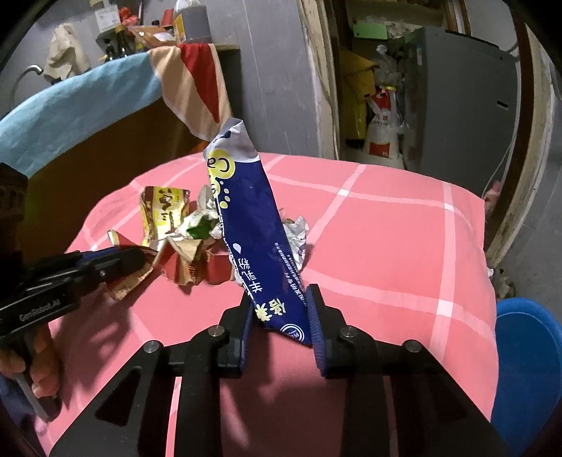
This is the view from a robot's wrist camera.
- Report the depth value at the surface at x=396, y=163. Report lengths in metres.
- 1.21 m
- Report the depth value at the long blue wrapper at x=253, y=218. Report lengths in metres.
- 0.13 m
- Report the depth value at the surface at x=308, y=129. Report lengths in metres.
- 0.58 m
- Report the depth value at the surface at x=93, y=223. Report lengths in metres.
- 0.21 m
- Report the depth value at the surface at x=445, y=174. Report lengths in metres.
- 0.74 m
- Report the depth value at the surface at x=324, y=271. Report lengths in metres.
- 0.14 m
